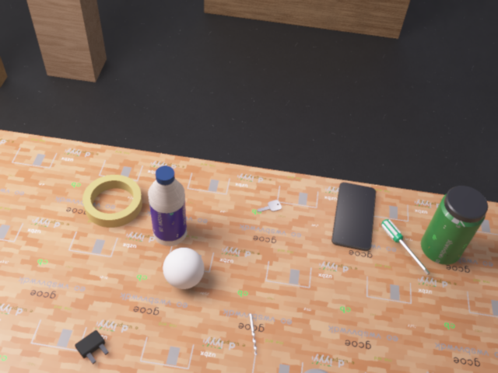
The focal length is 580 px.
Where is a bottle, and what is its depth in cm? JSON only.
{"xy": [167, 207], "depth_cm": 92.8}
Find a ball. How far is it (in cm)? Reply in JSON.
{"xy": [184, 268], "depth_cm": 91.7}
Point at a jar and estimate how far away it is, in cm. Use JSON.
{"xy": [454, 224], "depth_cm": 93.2}
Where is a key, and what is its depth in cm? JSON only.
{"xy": [271, 207], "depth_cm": 107.6}
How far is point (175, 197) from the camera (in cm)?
92.6
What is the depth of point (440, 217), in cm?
95.3
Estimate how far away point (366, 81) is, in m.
2.367
